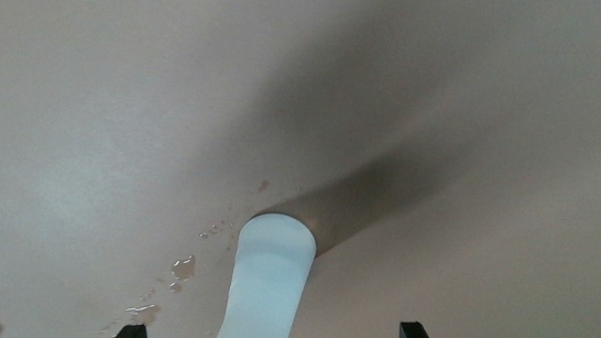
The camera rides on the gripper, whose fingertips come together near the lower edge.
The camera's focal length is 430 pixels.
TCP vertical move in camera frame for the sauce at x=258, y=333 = down
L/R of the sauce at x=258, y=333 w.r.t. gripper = left
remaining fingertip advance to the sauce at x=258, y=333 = 9.5 cm
